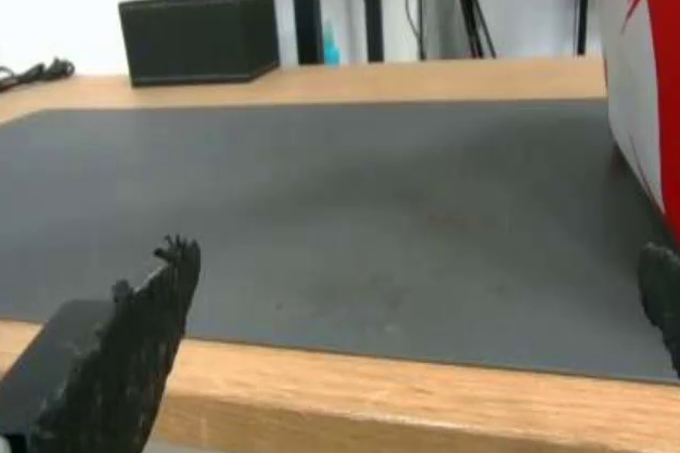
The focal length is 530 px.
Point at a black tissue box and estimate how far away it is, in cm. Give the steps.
Location: (201, 38)
Edge pixels: (125, 46), (276, 32)
Size in the image = √((276 - 125)² + (46 - 32)²) = 152 px
Actual size ≈ 22.9 cm
Depth = focal length · actual size / size in the image = 530 · 22.9 / 152 = 79.8 cm
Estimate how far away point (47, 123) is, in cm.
67.9
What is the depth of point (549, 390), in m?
0.237
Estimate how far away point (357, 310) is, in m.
0.282
